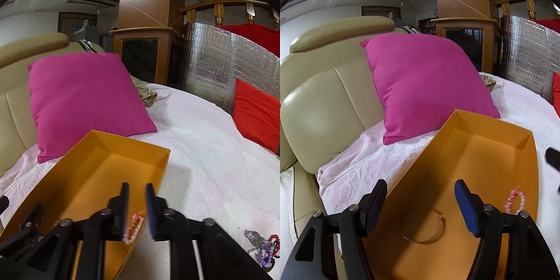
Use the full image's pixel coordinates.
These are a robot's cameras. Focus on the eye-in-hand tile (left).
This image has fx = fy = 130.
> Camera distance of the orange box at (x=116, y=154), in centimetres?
33.1 centimetres
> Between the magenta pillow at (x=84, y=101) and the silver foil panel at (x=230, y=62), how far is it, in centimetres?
90.6 centimetres
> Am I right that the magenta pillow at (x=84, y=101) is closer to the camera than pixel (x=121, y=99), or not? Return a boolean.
true
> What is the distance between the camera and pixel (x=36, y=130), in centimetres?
33.2 centimetres
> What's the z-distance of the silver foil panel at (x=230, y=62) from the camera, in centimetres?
61.0 centimetres
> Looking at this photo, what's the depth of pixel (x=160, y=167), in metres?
0.299 metres
